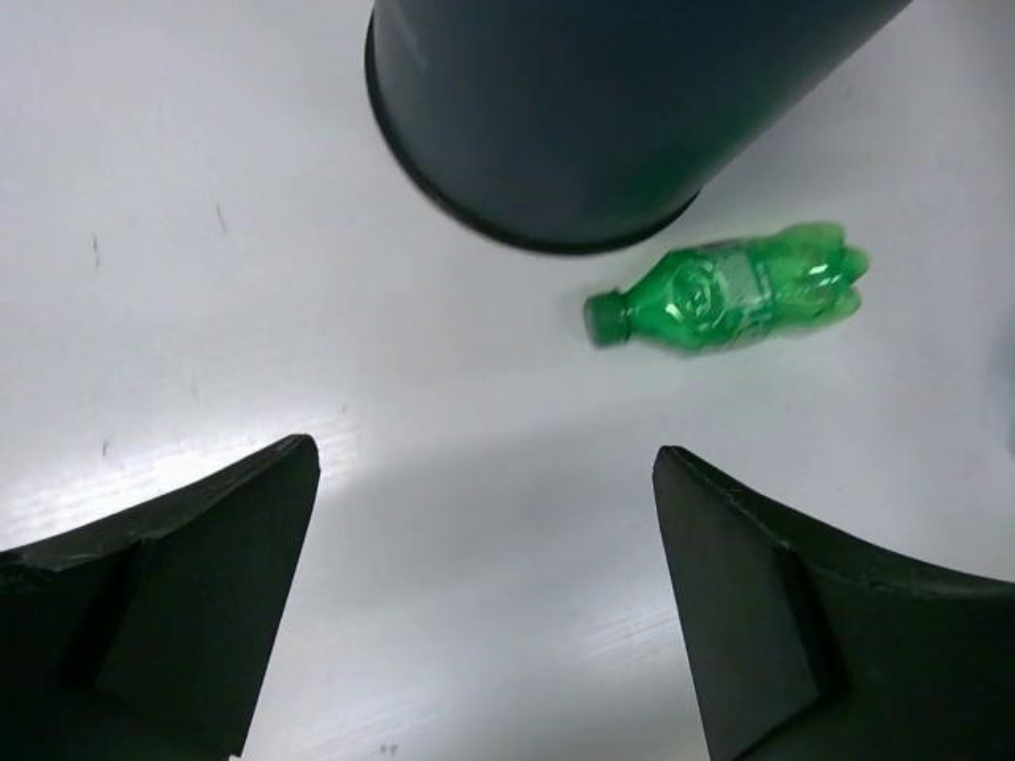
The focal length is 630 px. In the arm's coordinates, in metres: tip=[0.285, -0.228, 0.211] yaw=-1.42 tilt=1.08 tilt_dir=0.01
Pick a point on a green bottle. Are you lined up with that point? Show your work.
Green bottle: pixel (731, 292)
Spot straight below the gripper: (408, 479)
Offset right in the picture: about 0.165 m
Offset up in the picture: about 0.100 m
Picture right, in the arm's axes = (cos(yaw), sin(yaw)) = (cos(-1.42), sin(-1.42)) = (0.150, -0.989)
Picture up, in the arm's axes = (-sin(yaw), cos(yaw)) = (0.989, 0.150)
Move = offset right * picture right + offset up * picture up = 0.165 * (0.150, -0.989) + 0.100 * (0.989, 0.150) = (0.124, -0.148) m
Goal = tip + move = (0.285, -0.228) + (0.124, -0.148) = (0.409, -0.376) m
Distance to move = sqrt(0.124^2 + (-0.148)^2) = 0.193 m
Lined up (within 0.02 m)? 0.193 >= 0.02, so no
